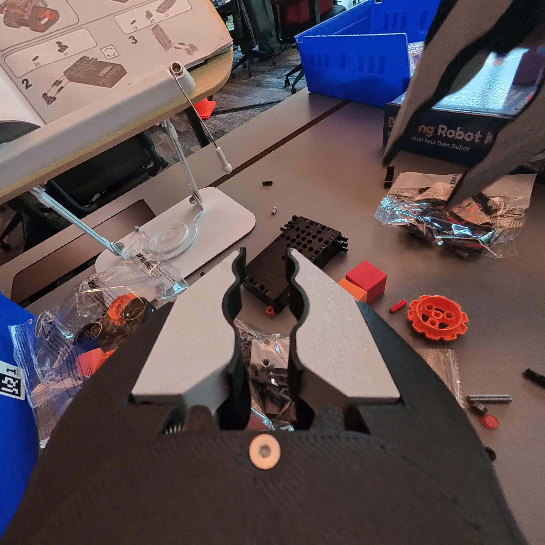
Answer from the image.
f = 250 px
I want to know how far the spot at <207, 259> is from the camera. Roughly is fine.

Roughly 32 cm.

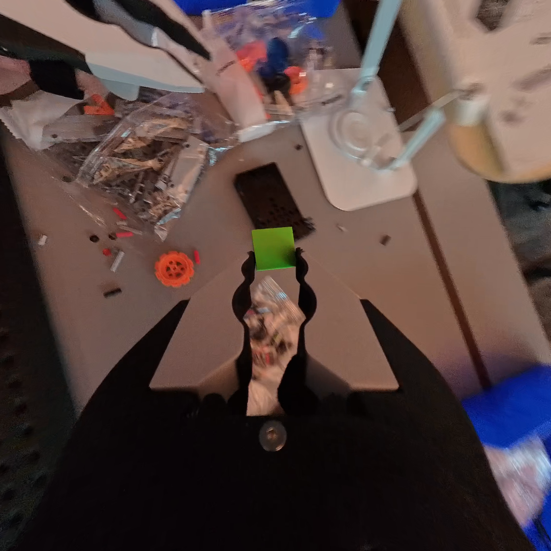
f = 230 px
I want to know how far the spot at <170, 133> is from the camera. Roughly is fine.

Roughly 27 cm.

